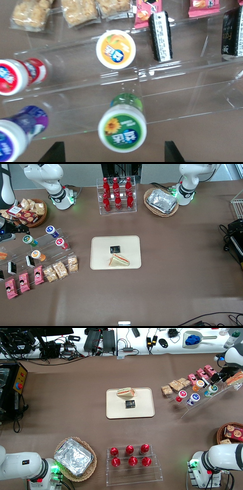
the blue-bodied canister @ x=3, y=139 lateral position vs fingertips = 13.8 cm left
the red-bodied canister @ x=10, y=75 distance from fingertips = 20.0 cm
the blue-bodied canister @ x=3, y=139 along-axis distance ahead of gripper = 4.3 cm
